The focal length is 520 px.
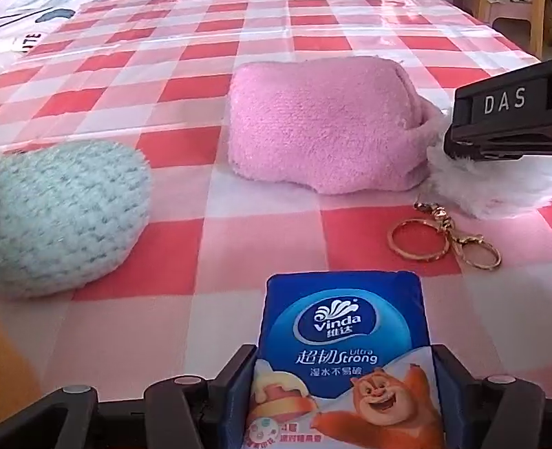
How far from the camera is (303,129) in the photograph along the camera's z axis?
0.775ft

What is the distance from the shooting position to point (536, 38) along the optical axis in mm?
1678

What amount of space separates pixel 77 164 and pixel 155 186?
81 mm

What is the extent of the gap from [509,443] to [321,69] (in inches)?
7.89

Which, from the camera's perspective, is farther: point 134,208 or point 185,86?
point 185,86

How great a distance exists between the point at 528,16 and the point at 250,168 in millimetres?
2236

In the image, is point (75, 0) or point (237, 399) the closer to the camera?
point (237, 399)

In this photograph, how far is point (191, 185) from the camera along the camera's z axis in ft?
0.91

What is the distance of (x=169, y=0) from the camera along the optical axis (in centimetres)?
75.6

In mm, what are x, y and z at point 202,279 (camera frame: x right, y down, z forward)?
(-32, 23, 215)

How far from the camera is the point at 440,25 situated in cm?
56.0

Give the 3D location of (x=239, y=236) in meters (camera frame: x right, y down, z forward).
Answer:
(-0.017, 0.005, 0.238)

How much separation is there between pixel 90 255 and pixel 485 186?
173mm

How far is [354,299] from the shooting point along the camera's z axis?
0.14 m

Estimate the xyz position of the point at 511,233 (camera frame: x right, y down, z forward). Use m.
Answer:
(0.111, 0.004, 0.225)

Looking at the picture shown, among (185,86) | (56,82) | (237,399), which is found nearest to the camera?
(237,399)

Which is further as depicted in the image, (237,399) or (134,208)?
(134,208)

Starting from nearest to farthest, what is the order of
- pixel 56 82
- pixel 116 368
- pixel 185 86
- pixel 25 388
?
pixel 25 388 < pixel 116 368 < pixel 185 86 < pixel 56 82

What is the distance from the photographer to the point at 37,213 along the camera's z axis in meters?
0.19

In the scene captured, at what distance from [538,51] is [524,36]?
442 millimetres

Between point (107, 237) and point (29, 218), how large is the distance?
3.4 cm

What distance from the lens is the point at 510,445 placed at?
0.225ft

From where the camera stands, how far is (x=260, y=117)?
0.24m
